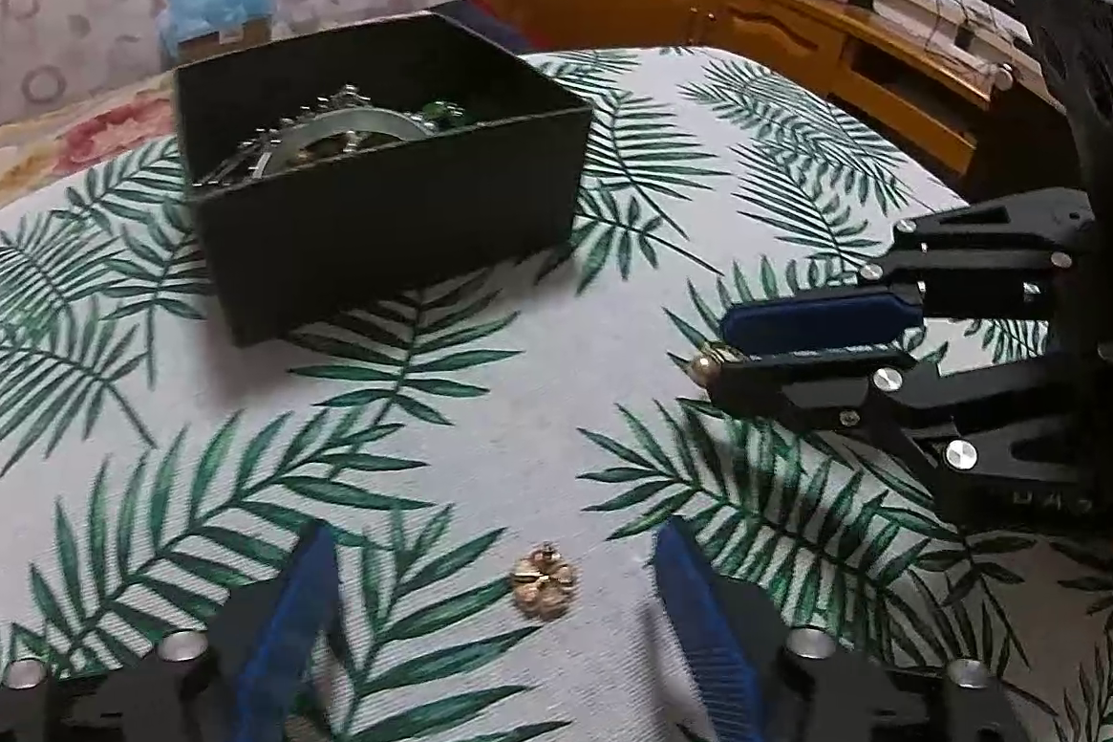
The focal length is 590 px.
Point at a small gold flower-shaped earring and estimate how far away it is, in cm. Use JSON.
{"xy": [545, 579], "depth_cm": 13.0}
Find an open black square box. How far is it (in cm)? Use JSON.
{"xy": [395, 207], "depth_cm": 16.5}
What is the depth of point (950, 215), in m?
0.14
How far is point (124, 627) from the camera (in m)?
0.12
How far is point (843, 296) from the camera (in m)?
0.14
